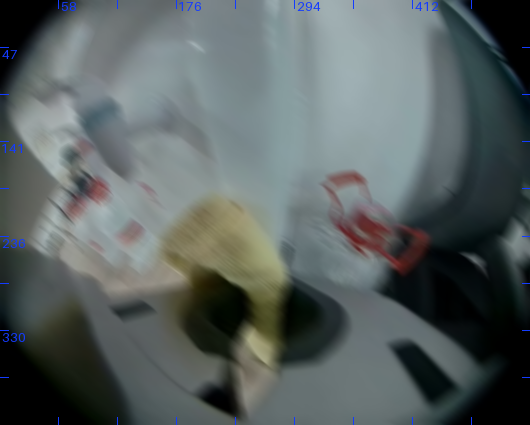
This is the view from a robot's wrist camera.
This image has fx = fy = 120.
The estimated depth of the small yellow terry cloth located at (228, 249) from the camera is 7 cm.
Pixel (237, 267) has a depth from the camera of 7 cm.
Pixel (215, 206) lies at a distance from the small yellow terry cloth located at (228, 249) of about 3 cm.
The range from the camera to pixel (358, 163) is 25 cm.
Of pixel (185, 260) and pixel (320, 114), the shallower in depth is pixel (185, 260).
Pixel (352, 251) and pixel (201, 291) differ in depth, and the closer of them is pixel (201, 291).
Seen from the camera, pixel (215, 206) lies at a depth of 8 cm.
